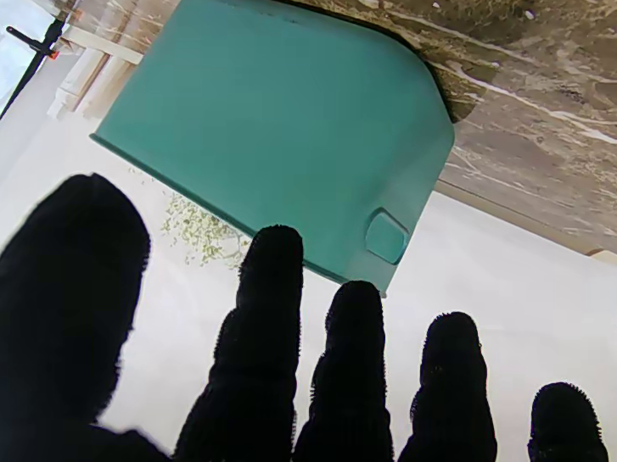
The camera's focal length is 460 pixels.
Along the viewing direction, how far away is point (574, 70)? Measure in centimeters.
22.4cm, roughly.
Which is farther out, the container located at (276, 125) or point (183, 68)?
Point (183, 68) is deeper.
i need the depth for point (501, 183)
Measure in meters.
Approximately 0.441m.
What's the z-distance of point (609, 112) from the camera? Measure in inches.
The camera is 9.5in from point (609, 112).
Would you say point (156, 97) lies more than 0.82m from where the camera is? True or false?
false
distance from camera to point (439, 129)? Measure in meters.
Estimated at 0.329m.
